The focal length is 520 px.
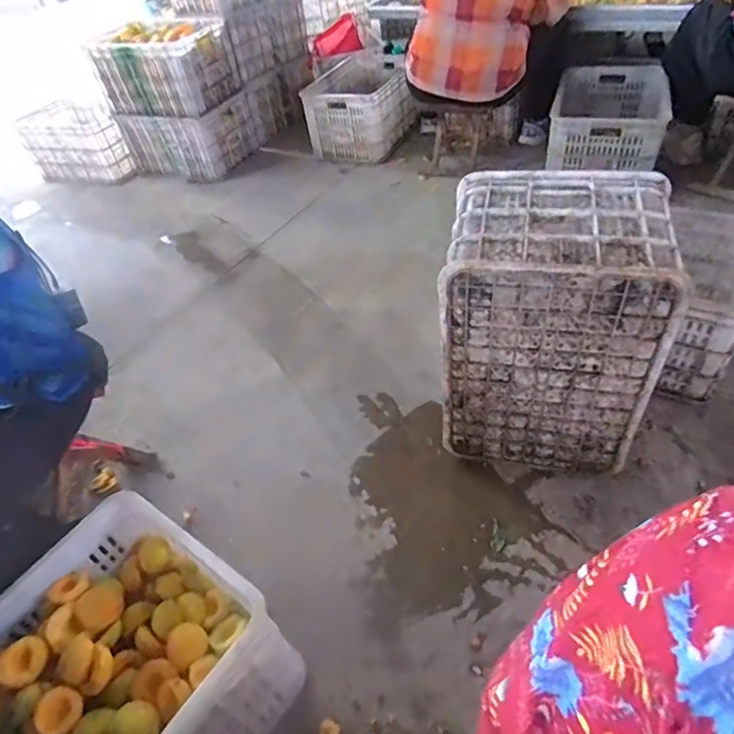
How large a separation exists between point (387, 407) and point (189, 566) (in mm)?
575

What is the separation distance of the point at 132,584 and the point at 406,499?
0.516 meters

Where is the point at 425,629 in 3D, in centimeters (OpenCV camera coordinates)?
(10.1, 45.4, 89.1)

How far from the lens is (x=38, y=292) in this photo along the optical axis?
35.01 inches

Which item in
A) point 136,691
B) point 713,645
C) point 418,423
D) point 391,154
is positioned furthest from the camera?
point 391,154

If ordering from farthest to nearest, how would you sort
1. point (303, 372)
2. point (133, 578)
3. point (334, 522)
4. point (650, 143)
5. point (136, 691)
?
point (650, 143), point (303, 372), point (334, 522), point (133, 578), point (136, 691)

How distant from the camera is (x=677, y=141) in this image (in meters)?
1.956

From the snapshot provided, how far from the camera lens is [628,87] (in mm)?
2035

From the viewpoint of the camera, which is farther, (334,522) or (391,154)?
(391,154)

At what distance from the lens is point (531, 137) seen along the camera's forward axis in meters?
2.282

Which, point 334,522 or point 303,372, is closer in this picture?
point 334,522

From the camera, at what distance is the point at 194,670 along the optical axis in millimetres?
699

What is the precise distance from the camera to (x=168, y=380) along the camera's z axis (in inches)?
52.01

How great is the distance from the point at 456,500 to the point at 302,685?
0.432 meters

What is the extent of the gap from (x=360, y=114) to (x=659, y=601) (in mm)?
2246

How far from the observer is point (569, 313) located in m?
0.781

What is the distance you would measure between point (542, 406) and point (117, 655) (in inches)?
30.98

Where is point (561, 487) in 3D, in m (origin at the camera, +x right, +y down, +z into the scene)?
(0.390, 0.241, 1.037)

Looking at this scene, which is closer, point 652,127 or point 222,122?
point 652,127

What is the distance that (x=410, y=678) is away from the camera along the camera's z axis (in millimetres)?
832

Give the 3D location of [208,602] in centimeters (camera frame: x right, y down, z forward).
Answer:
(-24.6, 36.7, 80.1)

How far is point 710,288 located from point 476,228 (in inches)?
34.01

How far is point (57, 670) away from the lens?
0.713m
